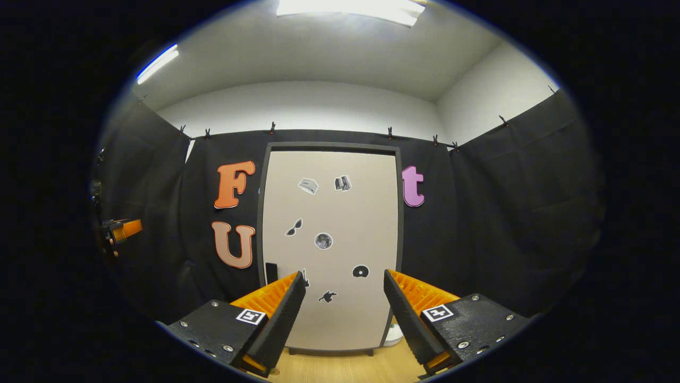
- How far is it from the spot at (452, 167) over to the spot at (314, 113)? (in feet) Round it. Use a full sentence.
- The distance from the spot at (452, 167) to the spot at (314, 113) is 5 feet.
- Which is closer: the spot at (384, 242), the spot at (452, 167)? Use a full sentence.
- Checking the spot at (384, 242) against the spot at (452, 167), the one with less depth is the spot at (384, 242).
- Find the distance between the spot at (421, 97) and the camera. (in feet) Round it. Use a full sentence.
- The estimated depth of the spot at (421, 97) from the camera is 6 feet.
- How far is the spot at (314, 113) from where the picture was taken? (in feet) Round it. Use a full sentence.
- Along the camera's viewing axis, the spot at (314, 113) is 5 feet out.
